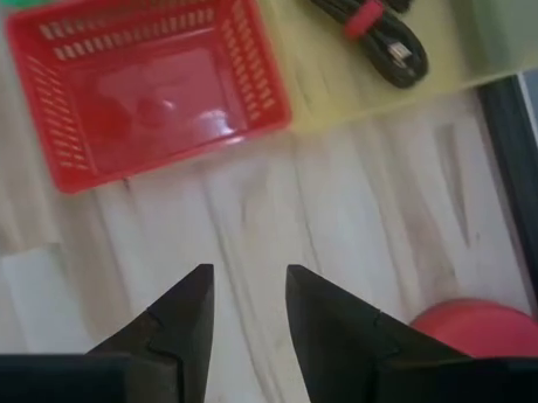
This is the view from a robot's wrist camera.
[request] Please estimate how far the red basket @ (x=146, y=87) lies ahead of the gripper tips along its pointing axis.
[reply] 0.205 m
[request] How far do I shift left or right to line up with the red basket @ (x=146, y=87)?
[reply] left: 0.063 m
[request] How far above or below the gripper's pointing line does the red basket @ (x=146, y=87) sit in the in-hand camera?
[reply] up: 0.044 m
